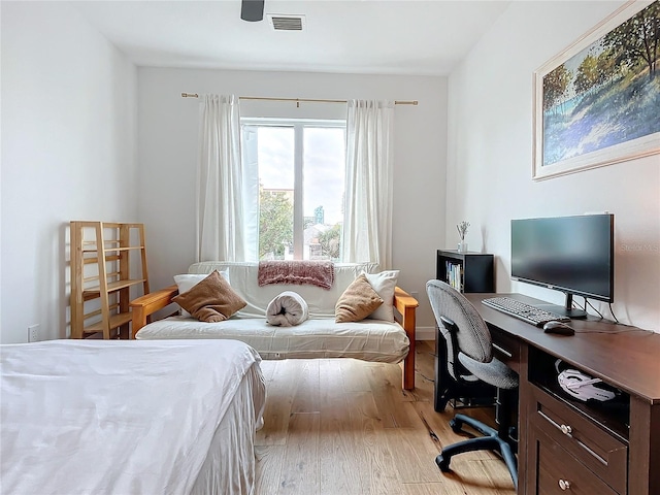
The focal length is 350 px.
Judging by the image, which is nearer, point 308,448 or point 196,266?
point 308,448

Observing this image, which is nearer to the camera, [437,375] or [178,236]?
[437,375]

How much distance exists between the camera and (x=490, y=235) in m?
2.84

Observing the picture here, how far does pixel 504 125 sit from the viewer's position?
263 centimetres

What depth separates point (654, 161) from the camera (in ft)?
4.81

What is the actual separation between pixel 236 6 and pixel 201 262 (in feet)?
7.13

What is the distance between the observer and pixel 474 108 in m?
3.13

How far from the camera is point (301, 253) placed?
12.2 ft

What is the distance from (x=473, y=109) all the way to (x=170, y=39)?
2.73 m

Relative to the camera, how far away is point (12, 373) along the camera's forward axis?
121 centimetres

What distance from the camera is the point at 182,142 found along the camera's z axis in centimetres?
360

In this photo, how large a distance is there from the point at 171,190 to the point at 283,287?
1583mm

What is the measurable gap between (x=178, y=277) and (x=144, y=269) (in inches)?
23.0

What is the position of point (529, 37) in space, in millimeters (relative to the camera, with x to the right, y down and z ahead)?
(1318, -1386, 2328)

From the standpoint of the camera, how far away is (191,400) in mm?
1025

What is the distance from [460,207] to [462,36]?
4.85 ft

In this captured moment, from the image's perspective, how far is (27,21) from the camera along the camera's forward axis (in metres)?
2.22

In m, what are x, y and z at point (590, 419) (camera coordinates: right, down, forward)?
(0.80, 0.53, 1.08)

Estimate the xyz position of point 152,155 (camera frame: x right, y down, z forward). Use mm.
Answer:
(-1816, -942, 3598)

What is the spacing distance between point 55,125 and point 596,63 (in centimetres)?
335

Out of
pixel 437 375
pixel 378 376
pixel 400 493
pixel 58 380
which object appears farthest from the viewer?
pixel 378 376

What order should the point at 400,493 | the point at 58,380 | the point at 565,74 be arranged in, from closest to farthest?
the point at 58,380 → the point at 400,493 → the point at 565,74

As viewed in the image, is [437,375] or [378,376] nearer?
[437,375]
